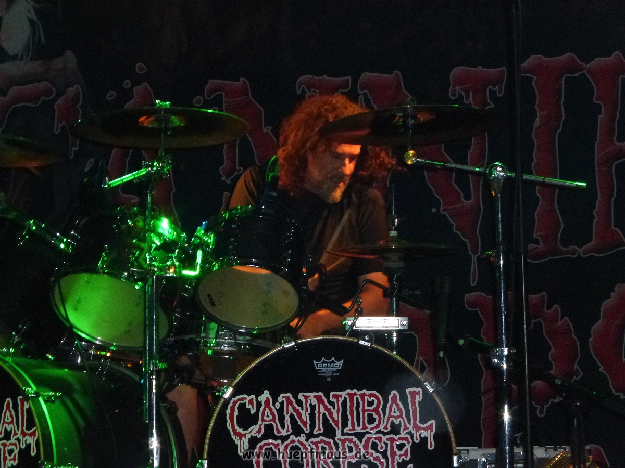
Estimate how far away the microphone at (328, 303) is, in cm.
647.0
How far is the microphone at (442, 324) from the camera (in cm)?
640.0
